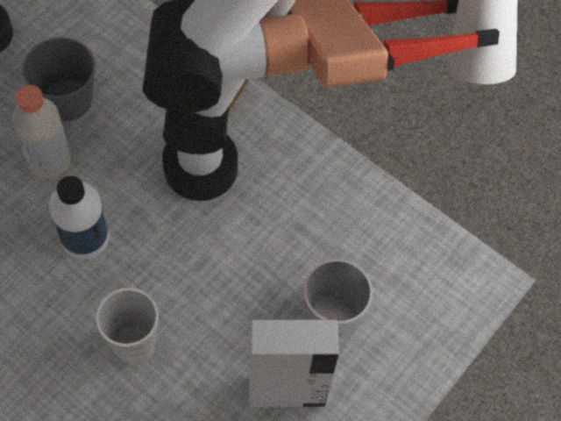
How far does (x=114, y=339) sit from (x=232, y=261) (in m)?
0.173

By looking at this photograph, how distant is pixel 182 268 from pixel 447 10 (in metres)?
0.453

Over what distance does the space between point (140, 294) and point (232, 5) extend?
0.384m

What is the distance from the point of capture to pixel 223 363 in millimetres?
1255

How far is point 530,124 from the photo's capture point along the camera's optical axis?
2.459 meters

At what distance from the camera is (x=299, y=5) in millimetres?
1050

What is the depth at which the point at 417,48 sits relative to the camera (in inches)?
39.32

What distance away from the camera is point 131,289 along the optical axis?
1.191 metres

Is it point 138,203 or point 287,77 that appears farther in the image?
point 287,77

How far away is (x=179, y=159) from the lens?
1318 millimetres

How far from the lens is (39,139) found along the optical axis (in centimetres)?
126.8

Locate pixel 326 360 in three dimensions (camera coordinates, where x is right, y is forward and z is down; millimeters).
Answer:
(46, 1082, 150)

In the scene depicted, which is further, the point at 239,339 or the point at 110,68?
the point at 110,68

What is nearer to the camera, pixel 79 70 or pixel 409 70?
pixel 79 70

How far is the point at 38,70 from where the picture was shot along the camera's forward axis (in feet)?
4.494

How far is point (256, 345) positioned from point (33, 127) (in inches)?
15.52

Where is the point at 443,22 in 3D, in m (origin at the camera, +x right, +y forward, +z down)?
(0.389, 2.577, -0.450)
